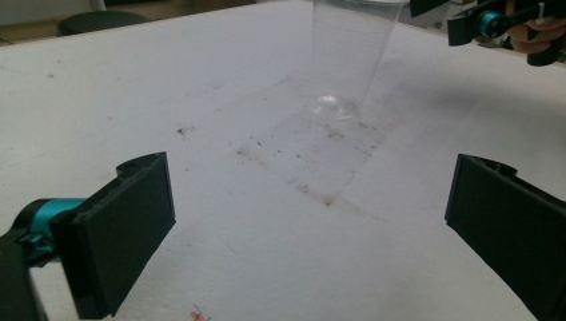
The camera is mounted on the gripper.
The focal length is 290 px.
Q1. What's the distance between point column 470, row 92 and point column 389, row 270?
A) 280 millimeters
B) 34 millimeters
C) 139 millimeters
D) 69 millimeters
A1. A)

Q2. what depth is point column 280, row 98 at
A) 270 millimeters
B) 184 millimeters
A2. A)

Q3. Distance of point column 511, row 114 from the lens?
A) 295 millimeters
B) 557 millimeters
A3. A)

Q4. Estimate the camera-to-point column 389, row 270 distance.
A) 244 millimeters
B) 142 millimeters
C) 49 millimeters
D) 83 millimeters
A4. B)

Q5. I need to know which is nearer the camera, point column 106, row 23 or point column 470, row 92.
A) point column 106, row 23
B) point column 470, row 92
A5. B)

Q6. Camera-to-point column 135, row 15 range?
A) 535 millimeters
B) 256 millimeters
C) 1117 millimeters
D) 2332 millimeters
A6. C)

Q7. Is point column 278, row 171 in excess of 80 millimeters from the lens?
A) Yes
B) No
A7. A)

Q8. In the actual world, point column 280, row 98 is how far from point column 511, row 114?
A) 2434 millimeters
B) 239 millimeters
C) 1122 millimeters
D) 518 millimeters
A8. B)

